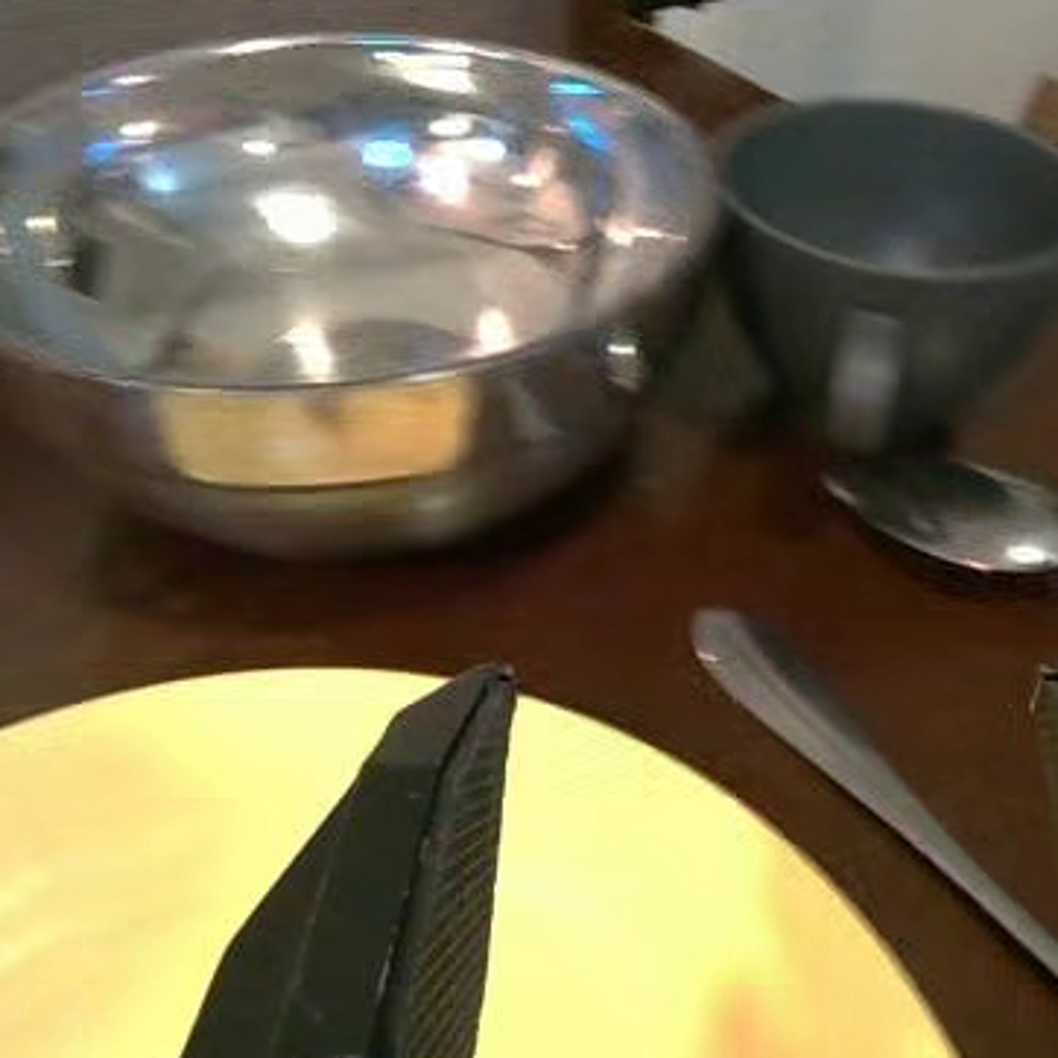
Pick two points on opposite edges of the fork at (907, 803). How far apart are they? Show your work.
Physical span ≈ 9.0 cm
Opposite edges: (696, 616), (1055, 935)
Span in pixels = √((1055 - 696)² + (935 - 616)²) = 480 px
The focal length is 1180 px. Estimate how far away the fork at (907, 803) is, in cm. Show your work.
Distance from the camera = focal length · physical span / span in pixels = 1180 · 9.0 / 480 = 22.1 cm
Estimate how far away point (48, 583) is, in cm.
24.6
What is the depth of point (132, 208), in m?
0.27
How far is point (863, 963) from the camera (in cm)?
17.0
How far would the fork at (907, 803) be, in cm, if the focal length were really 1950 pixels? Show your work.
Distance from the camera = focal length · physical span / span in pixels = 1950 · 9.0 / 480 = 36.6 cm
